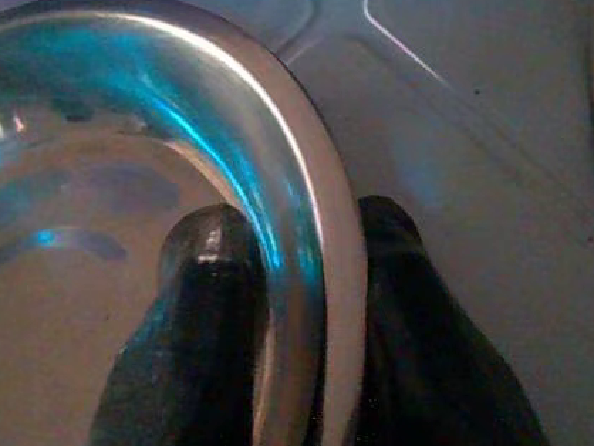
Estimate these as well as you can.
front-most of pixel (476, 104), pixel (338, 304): pixel (338, 304)
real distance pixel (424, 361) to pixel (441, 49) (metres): 0.083
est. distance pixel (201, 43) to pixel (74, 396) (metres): 0.074
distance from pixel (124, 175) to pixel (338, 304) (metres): 0.080
